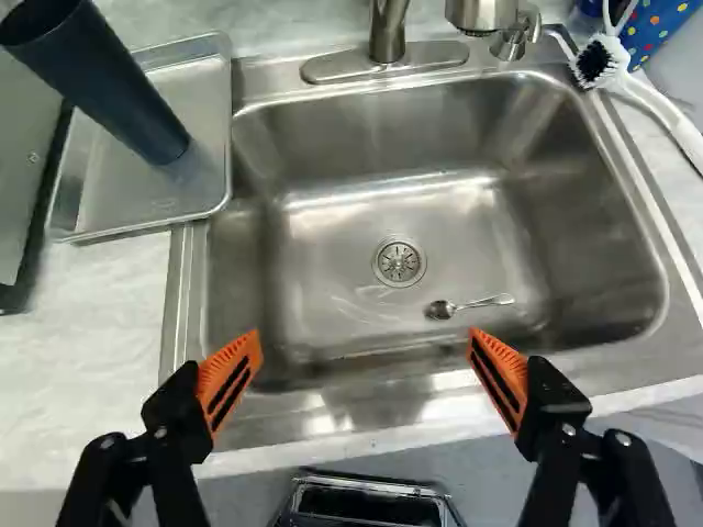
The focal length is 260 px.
[INFO] distance camera to the metal tray near (137, 202): 35 centimeters
[INFO] estimated 3D distance, the spot at (155, 181) to the spot at (402, 131): 39 centimeters
[INFO] depth offset the sink near (363, 210) relative to the dark cup near (104, 82): 31 centimeters
[INFO] the spot at (631, 63) z distance from camera: 37 centimeters
